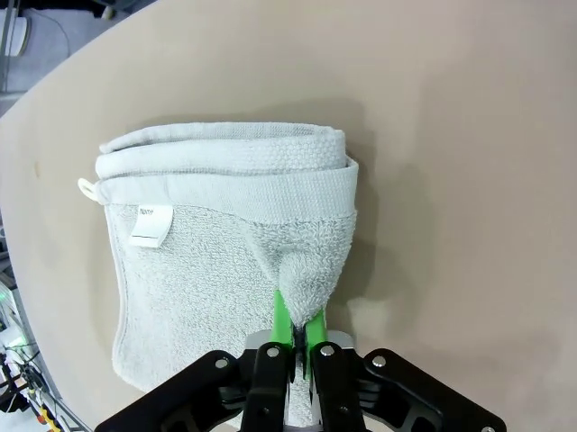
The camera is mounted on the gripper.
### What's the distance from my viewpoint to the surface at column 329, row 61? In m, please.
Close to 0.138 m.

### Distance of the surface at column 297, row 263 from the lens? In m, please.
Roughly 0.128 m.

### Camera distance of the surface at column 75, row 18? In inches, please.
The depth is 59.9 in.

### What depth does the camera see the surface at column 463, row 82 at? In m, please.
I'd estimate 0.114 m.

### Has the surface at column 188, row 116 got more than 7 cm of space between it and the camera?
Yes

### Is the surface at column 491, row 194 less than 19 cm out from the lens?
Yes

